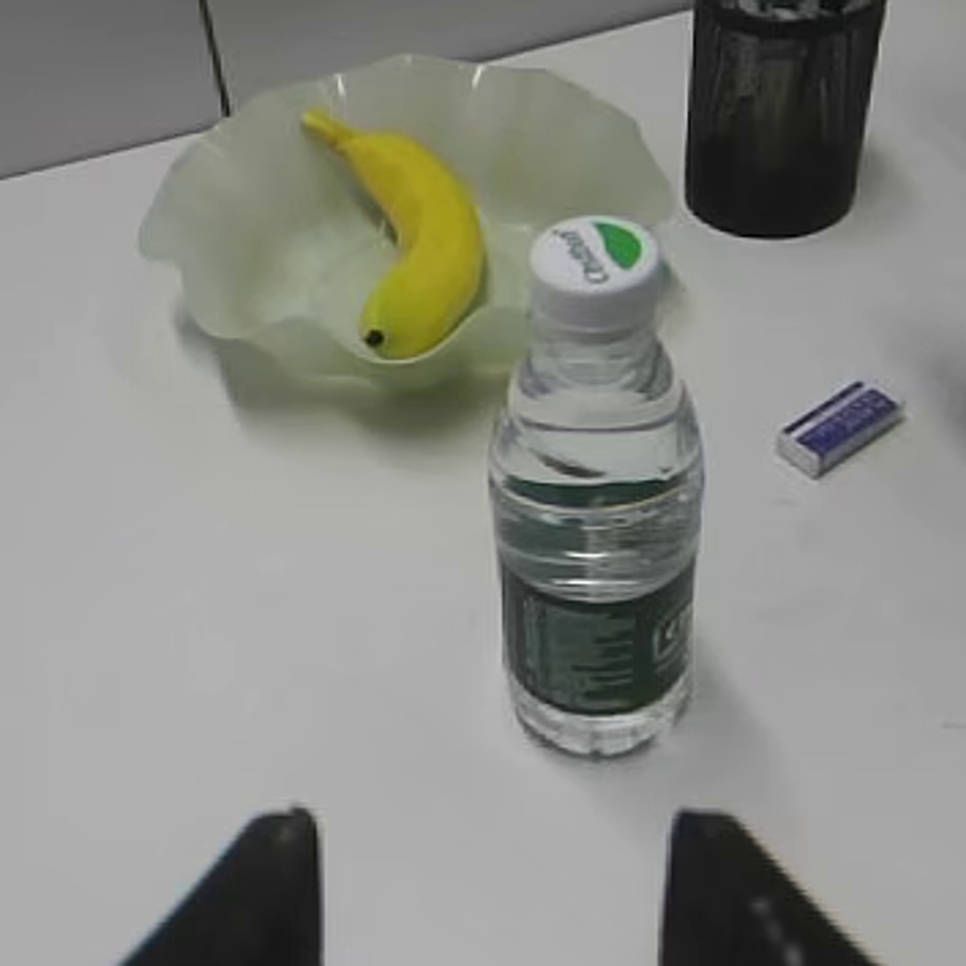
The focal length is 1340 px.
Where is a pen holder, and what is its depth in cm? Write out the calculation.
Pixel: (784, 94)
Opposite edges: (688, 84), (868, 94)
Apparent size = √((868 - 688)² + (94 - 84)²) = 180 px
True size ≈ 7.5 cm
Depth = focal length · true size / apparent size = 1340 · 7.5 / 180 = 55.8 cm
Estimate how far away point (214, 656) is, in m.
0.46
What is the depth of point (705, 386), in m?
0.54
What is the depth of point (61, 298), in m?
0.61
